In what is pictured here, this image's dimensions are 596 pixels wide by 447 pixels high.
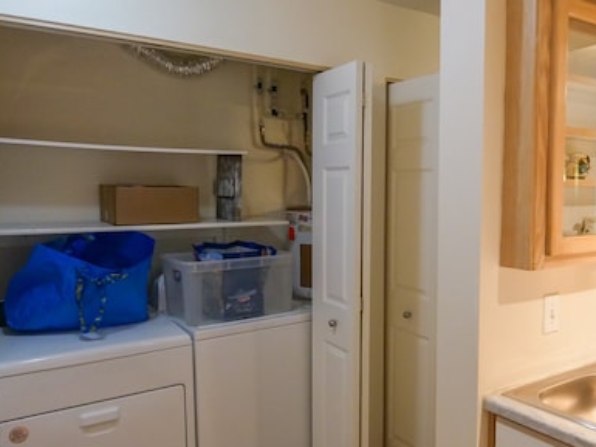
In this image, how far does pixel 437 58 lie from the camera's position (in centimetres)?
269

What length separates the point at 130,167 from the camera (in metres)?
2.74

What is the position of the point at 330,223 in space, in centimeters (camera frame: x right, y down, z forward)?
(15, 0, 234)

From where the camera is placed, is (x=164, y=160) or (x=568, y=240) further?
(x=164, y=160)

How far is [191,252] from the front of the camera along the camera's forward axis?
111 inches

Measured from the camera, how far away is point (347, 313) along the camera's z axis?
222 cm

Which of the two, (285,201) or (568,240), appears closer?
(568,240)

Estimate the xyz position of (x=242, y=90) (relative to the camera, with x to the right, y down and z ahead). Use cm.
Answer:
(-28, -70, 294)

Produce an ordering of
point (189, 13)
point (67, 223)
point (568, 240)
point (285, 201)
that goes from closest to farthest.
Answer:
point (568, 240), point (189, 13), point (67, 223), point (285, 201)

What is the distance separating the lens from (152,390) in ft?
7.23

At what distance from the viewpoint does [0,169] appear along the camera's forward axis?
250 centimetres

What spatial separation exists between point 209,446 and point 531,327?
4.81 feet

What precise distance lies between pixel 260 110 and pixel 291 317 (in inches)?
46.0

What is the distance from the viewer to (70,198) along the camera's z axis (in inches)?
103

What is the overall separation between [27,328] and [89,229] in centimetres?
45

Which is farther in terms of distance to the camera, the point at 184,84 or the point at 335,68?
the point at 184,84

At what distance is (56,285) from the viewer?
227cm

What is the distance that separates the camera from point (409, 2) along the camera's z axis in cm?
250

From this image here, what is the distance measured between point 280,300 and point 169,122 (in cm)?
105

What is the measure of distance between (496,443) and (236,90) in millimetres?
2170

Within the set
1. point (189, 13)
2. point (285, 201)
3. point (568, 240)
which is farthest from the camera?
point (285, 201)

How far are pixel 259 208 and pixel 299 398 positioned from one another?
3.45 feet

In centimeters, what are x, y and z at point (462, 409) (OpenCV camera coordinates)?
(49, 56, 154)
